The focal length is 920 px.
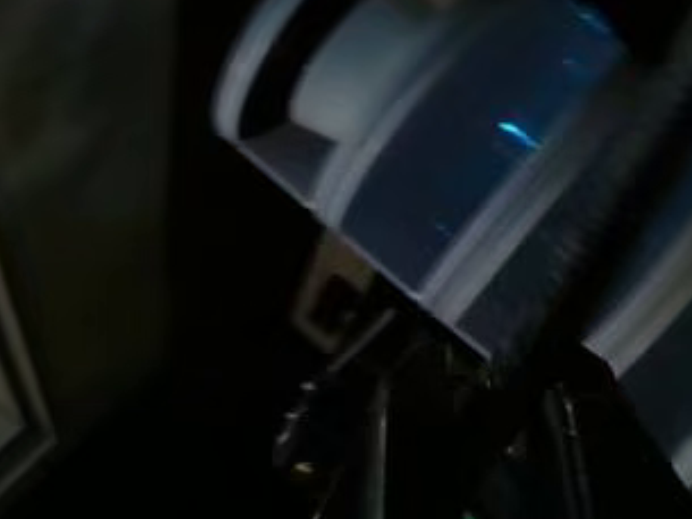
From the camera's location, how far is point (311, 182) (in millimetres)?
659

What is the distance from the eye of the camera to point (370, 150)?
61.6 centimetres

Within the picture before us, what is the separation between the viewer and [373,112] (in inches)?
24.06

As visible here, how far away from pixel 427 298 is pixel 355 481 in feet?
1.792

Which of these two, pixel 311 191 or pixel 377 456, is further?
pixel 311 191

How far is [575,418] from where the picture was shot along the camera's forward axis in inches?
3.35

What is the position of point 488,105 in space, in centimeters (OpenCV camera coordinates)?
(9.5, -10.3, 60.1)

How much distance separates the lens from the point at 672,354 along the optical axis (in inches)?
21.74

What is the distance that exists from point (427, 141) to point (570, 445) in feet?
1.743

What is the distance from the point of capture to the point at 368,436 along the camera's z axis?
8.5 centimetres

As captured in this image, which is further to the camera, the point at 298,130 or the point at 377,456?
the point at 298,130

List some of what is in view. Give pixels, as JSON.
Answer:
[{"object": "thin dark rod", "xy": [690, 41]}]

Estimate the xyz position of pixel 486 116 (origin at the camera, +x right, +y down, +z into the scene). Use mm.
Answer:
(93, -95, 598)

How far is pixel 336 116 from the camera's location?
64.1cm

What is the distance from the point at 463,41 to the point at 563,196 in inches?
4.84

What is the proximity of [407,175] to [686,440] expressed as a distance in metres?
0.248

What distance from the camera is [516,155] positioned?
58.6cm
